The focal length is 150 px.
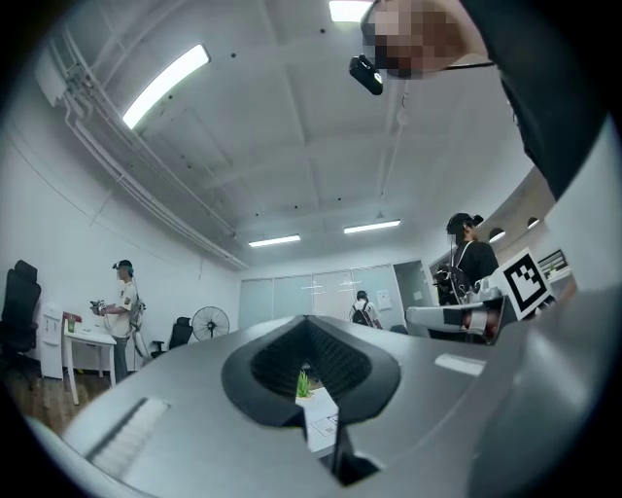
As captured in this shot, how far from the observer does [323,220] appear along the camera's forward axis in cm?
423.7

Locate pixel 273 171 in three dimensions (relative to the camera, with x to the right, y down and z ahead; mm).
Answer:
(-754, -1561, 2769)

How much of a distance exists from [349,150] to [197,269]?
14.169 ft

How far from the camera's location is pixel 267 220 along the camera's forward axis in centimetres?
399.1

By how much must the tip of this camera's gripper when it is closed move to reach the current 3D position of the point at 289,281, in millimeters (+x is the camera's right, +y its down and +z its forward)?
(-632, 953, 4110)

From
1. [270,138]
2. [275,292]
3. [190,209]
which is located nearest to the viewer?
[270,138]

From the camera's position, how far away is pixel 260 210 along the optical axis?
375.0 centimetres

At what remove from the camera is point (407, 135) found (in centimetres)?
205.0

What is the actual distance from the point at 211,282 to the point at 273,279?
69.96 inches

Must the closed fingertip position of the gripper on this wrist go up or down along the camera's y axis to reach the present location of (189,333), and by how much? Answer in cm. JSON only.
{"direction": "down", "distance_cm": 156.7}

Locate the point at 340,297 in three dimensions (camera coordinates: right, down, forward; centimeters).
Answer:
(80.6, 132.3, 373.6)

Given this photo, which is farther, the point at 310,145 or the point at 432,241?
the point at 432,241

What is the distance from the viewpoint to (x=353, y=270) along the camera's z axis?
13.084ft

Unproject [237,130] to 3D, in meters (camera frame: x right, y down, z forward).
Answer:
(-1.226, -1.973, 1.935)

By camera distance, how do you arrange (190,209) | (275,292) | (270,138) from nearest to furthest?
(270,138)
(190,209)
(275,292)

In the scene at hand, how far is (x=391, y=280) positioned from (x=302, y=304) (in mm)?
2499

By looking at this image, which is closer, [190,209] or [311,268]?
[190,209]

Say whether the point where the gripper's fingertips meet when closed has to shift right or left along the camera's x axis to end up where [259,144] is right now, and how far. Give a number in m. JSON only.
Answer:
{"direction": "left", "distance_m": 0.905}

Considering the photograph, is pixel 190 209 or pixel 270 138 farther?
pixel 190 209

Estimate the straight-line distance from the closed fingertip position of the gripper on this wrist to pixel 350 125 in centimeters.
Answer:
291.5

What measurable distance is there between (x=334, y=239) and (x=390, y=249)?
1.717 m

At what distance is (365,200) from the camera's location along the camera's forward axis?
11.913 feet

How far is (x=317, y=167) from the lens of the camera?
9.027 feet

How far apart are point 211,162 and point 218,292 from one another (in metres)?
3.232

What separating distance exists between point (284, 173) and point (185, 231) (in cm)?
235.7

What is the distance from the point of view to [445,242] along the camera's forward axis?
118.07 inches

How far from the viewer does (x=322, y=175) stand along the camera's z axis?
292.2 cm
